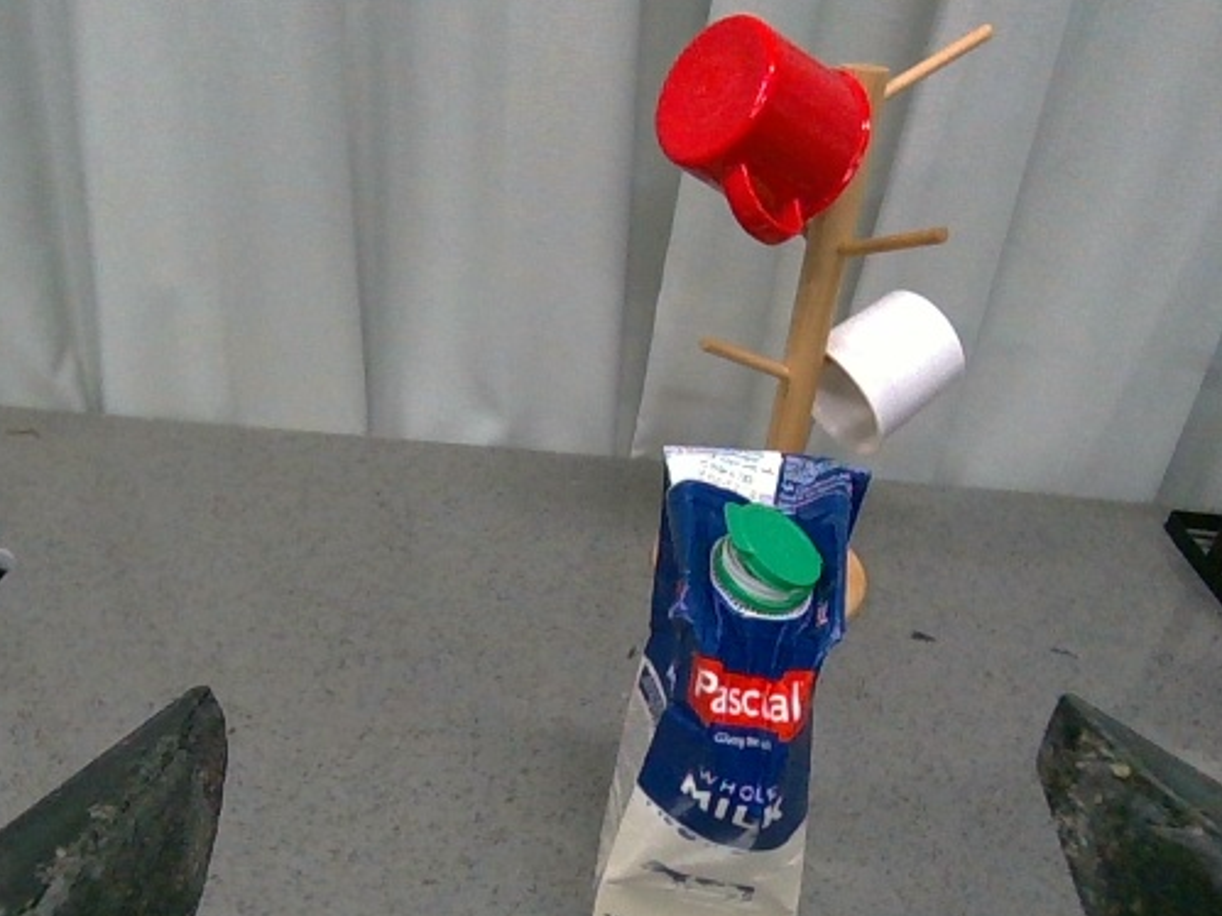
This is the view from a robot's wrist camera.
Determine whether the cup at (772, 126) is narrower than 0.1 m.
yes
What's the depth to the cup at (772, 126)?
40.0 cm
